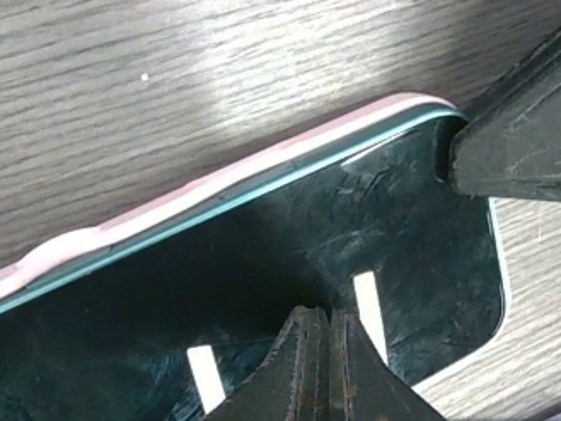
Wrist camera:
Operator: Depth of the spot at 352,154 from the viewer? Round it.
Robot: 0.14 m
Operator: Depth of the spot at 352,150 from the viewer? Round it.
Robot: 0.14 m
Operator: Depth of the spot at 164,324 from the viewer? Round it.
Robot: 0.14 m
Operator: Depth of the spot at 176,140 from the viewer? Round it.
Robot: 0.15 m
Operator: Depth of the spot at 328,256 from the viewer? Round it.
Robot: 0.15 m
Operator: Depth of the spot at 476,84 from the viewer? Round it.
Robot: 0.17 m
